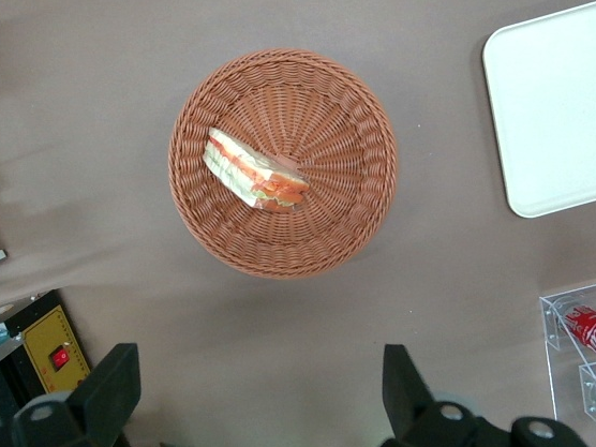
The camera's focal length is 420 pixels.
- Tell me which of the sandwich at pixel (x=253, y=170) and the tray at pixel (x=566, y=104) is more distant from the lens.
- the tray
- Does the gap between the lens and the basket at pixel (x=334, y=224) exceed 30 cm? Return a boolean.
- true
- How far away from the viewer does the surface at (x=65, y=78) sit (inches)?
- 21.8 in
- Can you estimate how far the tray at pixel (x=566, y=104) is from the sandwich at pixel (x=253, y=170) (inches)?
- 17.6 in
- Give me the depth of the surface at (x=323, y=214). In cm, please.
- 58.6 cm
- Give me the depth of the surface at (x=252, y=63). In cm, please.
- 50.9 cm
